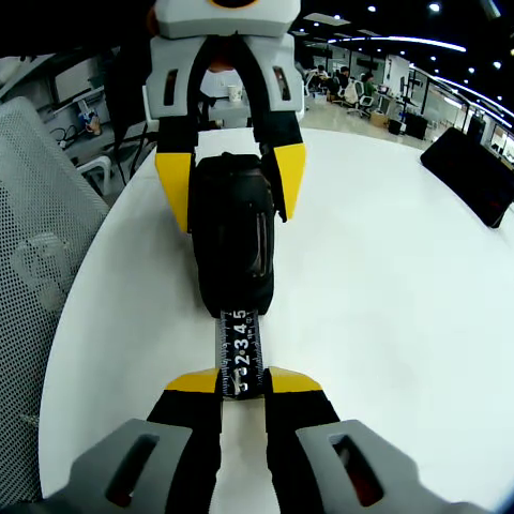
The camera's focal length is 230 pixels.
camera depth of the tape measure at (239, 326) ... 134 mm
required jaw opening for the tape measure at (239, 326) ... 23 mm
